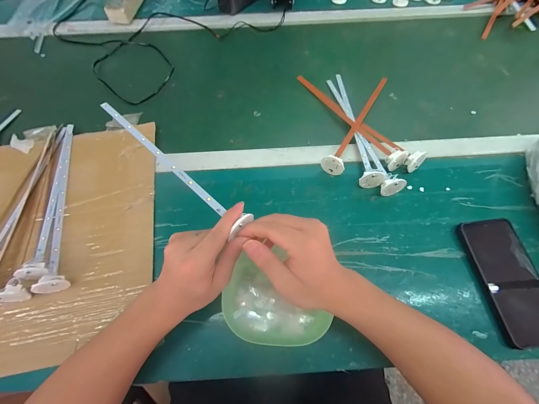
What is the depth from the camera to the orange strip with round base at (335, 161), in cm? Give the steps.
Opposite edges: (386, 80), (322, 168)
Actual span across the view ≈ 20.2 cm
Apparent span = √((386 - 322)² + (168 - 80)²) = 109 px
Focal length ≈ 250 px
Distance = focal length · actual span / apparent span = 250 · 20.2 / 109 = 46.3 cm
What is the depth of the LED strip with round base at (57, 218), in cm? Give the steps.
Opposite edges: (73, 125), (38, 293)
Actual span across the view ≈ 27.4 cm
Apparent span = √((73 - 38)² + (293 - 125)²) = 172 px
Distance = focal length · actual span / apparent span = 250 · 27.4 / 172 = 39.8 cm
